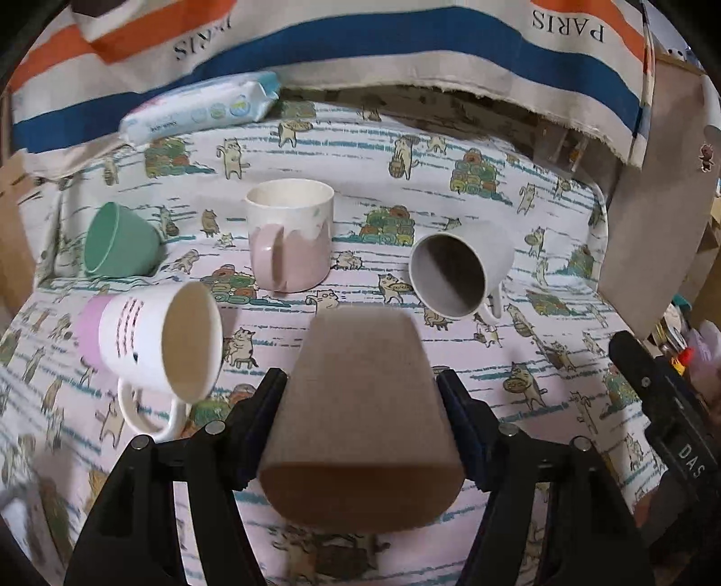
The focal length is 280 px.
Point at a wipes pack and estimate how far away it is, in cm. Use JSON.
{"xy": [198, 108], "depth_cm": 21.5}
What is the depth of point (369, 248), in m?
0.346
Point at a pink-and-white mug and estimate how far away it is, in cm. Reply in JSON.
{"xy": [289, 239], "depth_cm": 22.0}
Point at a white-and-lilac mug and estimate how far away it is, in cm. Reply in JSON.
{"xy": [153, 343], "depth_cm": 11.7}
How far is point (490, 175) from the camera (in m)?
0.304
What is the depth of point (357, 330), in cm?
12.6
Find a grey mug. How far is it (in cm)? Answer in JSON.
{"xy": [460, 271], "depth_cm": 30.5}
